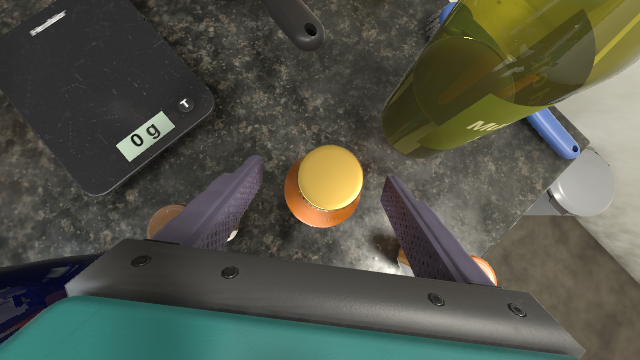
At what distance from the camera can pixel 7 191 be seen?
0.275 metres

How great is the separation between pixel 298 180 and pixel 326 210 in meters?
0.021

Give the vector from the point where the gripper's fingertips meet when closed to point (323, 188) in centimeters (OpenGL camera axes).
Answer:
(-0.1, -0.5, 8.0)

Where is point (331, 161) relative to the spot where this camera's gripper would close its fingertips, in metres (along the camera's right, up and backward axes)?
(0.003, 0.009, 0.078)

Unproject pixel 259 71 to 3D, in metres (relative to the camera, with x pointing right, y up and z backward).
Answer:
(-0.075, 0.134, -0.310)

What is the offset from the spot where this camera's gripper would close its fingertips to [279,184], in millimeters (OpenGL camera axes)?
(-50, -6, -85)

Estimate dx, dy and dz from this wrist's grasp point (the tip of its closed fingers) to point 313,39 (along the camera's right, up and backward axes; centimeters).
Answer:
(-0.9, 11.9, -0.5)

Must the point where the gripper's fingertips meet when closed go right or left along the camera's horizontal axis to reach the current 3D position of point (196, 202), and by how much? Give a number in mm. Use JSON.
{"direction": "left", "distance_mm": 62}

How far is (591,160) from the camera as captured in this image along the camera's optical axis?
2.898 feet

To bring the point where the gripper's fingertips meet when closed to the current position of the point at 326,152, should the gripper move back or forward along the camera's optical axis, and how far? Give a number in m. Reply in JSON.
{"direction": "back", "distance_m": 0.078}

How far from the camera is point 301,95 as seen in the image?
0.309 meters

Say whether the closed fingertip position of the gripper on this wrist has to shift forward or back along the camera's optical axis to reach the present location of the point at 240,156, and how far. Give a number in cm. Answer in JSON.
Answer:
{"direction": "forward", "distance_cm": 8.7}

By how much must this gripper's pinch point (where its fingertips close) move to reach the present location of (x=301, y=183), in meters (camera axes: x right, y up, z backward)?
(-0.012, -0.002, 0.081)

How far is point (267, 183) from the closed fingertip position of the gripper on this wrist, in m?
0.106

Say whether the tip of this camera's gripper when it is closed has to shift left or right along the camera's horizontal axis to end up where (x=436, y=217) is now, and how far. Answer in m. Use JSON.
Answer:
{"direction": "right", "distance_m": 0.064}

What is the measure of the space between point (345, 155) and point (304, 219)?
66 mm

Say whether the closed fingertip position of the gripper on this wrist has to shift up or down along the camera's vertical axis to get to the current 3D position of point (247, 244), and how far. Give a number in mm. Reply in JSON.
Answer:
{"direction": "down", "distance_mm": 73}

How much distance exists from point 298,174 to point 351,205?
0.188 feet

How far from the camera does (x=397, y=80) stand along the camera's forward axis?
1.047 ft

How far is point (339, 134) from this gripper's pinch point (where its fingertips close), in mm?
113
